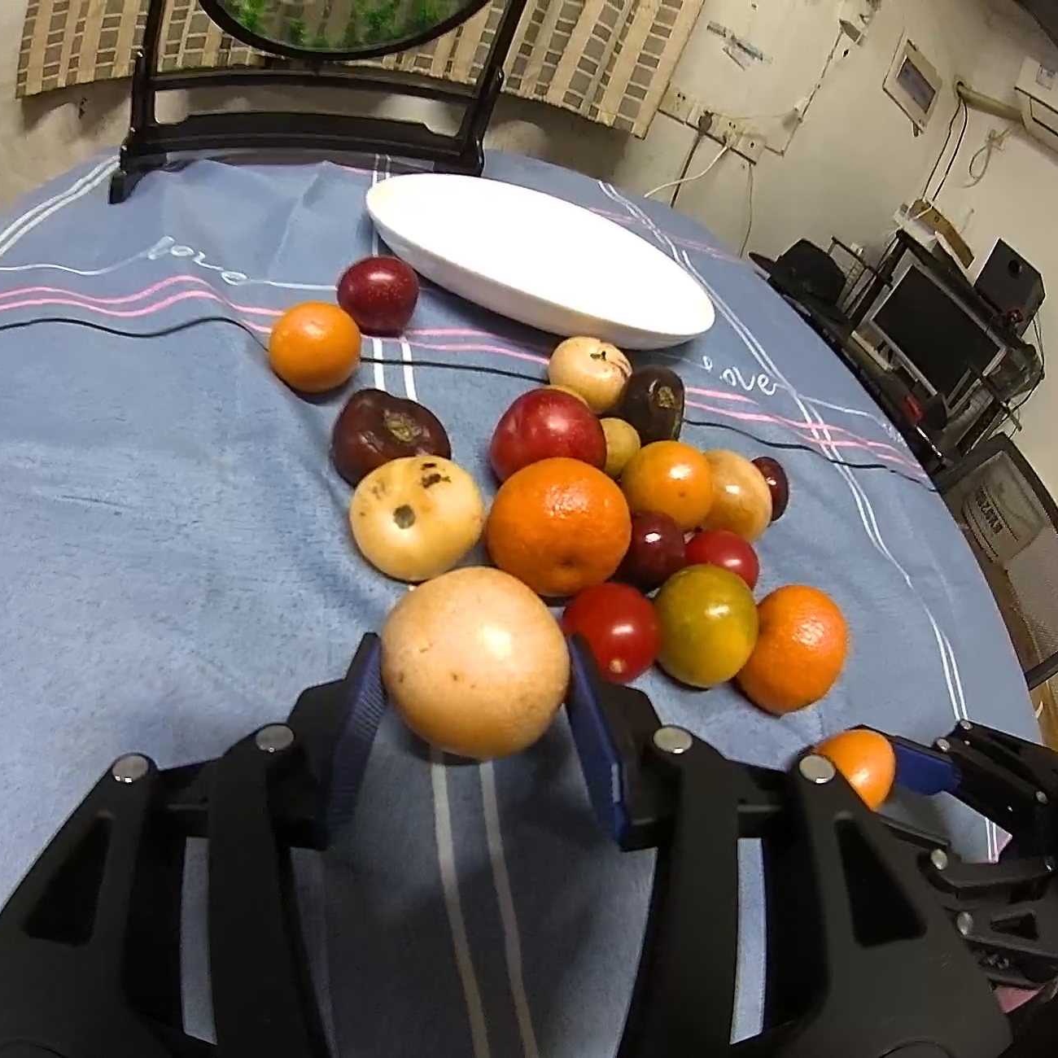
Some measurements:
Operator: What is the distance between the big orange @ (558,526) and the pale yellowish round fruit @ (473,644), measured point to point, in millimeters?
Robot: 50
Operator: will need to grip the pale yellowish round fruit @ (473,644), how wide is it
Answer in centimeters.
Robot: 4.2
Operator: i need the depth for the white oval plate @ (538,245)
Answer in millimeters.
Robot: 361
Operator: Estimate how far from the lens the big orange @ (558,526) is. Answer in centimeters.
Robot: 13.9
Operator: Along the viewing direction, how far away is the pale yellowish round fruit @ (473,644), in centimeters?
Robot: 10.2
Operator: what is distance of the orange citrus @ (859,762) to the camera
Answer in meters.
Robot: 0.107
